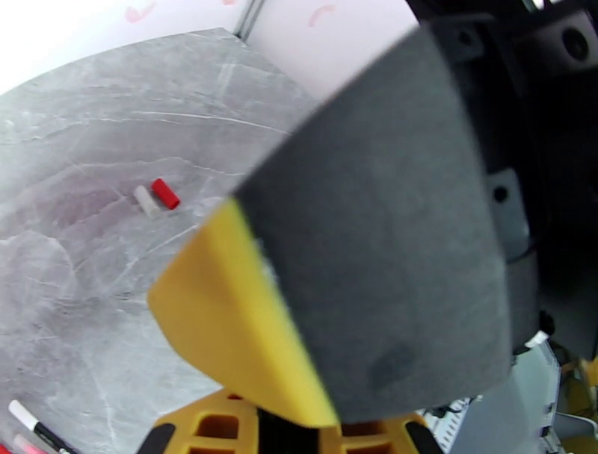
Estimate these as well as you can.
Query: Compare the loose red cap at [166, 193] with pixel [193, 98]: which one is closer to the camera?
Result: the loose red cap at [166, 193]
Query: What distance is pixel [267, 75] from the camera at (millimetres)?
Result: roughly 569 millimetres
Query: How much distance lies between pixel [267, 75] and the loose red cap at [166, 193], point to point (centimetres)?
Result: roughly 37 centimetres
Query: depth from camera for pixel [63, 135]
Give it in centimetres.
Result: roughly 31 centimetres
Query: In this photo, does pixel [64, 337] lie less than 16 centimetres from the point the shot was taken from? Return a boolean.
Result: false
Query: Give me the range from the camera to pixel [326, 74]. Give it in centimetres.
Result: roughly 61 centimetres
